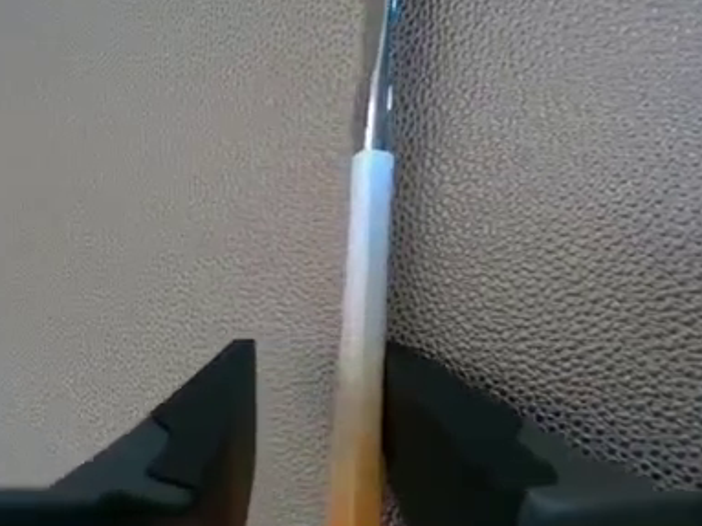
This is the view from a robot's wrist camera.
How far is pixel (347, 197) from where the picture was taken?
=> 11.7 cm.
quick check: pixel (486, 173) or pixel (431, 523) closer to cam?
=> Pixel (431, 523).
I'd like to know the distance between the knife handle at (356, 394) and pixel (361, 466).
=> 1.1 cm.
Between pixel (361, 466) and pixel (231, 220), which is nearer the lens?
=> Pixel (361, 466).
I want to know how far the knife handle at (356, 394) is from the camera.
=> 9.9 cm.
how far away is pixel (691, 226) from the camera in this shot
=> 9.2 cm.
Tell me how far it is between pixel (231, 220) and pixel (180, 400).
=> 6.2 cm.
